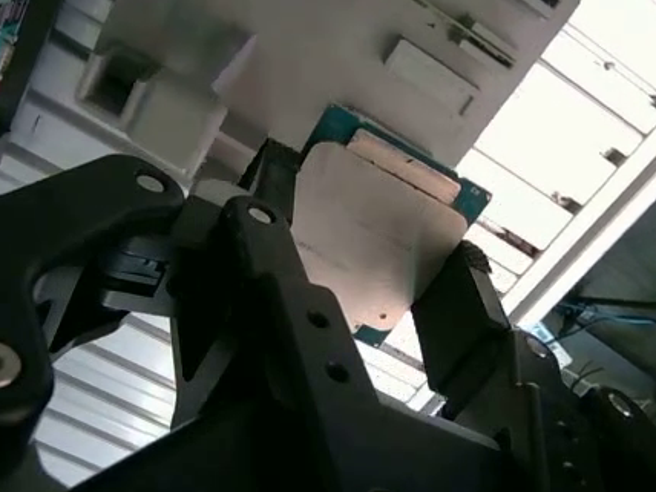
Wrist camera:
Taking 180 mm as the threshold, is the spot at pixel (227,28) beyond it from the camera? yes
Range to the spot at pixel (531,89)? around 359 mm
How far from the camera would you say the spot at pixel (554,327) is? around 1395 mm
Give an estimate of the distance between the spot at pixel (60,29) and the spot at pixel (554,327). around 1286 mm
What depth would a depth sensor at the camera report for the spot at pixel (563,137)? around 372 mm
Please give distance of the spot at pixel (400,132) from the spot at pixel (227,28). around 116 mm
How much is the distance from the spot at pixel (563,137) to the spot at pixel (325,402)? around 343 mm
